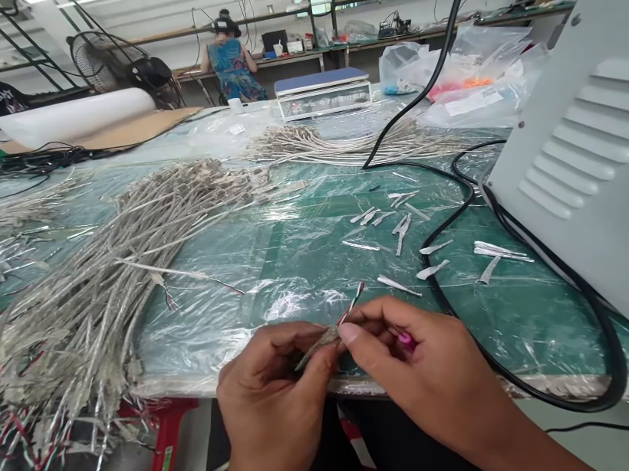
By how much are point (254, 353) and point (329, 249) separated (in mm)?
177

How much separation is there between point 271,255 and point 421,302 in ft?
0.607

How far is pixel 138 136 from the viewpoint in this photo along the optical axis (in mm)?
836

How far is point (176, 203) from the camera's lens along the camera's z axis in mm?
404

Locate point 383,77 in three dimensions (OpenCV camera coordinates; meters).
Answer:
(0.220, -0.663, 0.723)

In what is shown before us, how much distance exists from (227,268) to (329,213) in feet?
0.579

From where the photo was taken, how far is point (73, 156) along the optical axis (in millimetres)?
731

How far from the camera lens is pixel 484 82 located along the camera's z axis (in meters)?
0.612

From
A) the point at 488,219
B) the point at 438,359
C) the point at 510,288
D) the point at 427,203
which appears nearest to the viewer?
the point at 438,359

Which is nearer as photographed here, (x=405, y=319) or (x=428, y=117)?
(x=405, y=319)

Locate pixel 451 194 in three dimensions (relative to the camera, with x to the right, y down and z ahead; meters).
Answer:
(0.206, -0.082, 0.360)

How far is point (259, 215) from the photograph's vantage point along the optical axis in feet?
1.295

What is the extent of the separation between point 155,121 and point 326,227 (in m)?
1.066

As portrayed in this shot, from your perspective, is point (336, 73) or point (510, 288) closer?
point (510, 288)

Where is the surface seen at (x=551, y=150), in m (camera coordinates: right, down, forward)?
(0.220, -0.105, 0.219)

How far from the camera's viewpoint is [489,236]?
293 millimetres

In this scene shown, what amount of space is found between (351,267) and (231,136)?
0.660 m

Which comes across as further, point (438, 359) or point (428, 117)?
point (428, 117)

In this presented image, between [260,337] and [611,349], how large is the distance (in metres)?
0.262

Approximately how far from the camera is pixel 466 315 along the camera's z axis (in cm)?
22.5

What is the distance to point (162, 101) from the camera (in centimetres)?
120.9

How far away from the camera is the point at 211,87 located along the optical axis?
2.853 m

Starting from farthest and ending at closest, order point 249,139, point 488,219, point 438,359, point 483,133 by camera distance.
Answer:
point 249,139 → point 483,133 → point 488,219 → point 438,359
